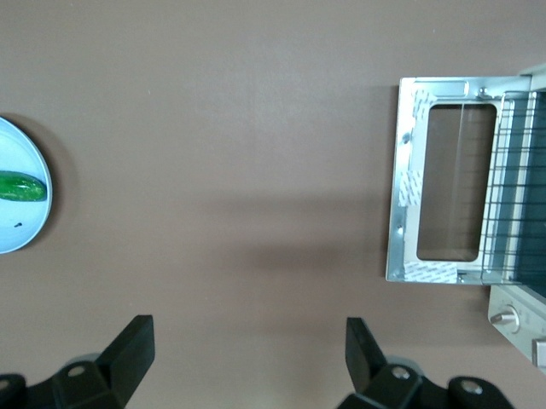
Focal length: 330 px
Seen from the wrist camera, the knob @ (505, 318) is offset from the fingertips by 31 cm to the right.
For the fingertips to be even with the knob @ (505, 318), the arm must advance 26 cm.
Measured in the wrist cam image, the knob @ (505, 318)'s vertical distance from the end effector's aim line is 13 cm down.
